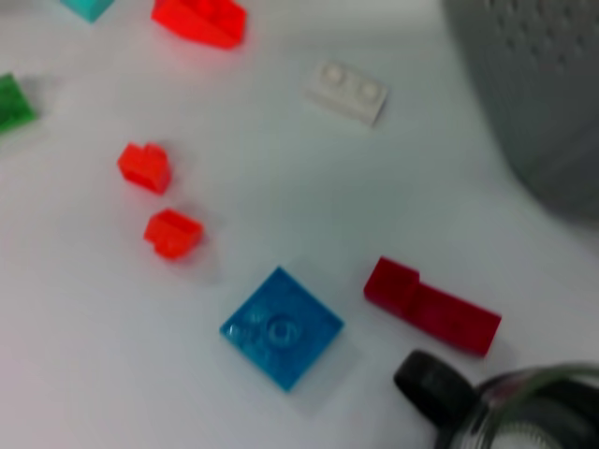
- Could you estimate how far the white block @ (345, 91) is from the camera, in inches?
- Roughly 9.1 inches from the viewpoint.
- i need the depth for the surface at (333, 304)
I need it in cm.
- Its depth is about 21.4 centimetres.
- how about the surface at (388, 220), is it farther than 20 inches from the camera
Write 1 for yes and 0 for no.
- 0
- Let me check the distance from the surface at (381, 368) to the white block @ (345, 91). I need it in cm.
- Around 11.0 centimetres, point to point.
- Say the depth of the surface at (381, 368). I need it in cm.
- Maybe 21.0 centimetres.
